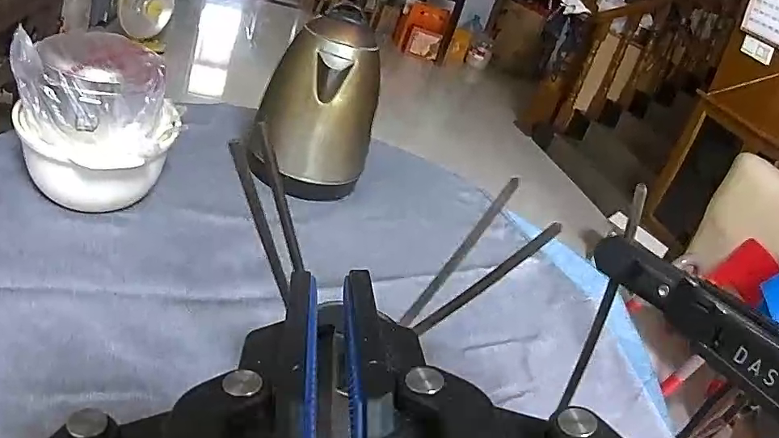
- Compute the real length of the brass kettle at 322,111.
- 24.0 cm
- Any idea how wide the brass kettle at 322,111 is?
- 13.7 cm
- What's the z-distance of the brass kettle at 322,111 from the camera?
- 57.9 cm
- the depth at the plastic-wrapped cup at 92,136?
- 42.3 cm
